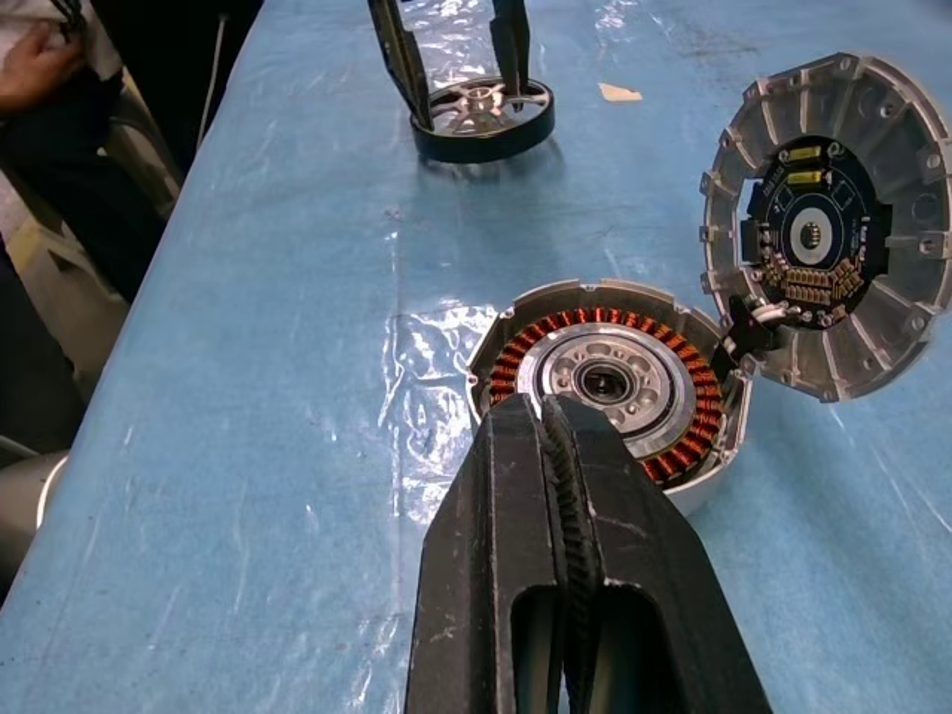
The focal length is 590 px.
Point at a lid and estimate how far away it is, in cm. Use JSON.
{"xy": [838, 145], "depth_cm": 15.1}
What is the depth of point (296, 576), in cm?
18.2
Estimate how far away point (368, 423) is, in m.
0.22
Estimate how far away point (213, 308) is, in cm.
26.5
